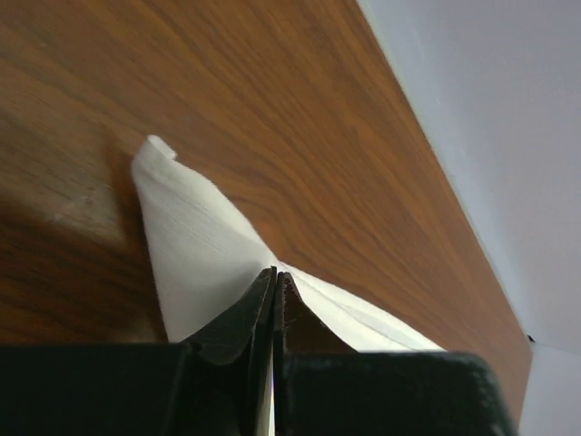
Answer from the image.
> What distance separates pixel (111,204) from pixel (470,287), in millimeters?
About 413 millimetres.
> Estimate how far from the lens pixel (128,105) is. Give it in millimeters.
About 124 millimetres.
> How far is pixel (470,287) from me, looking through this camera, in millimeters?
About 420 millimetres.
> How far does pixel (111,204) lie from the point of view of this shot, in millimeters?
About 123 millimetres.
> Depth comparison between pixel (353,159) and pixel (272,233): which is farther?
Pixel (353,159).
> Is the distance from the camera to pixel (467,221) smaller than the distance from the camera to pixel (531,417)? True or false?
True.
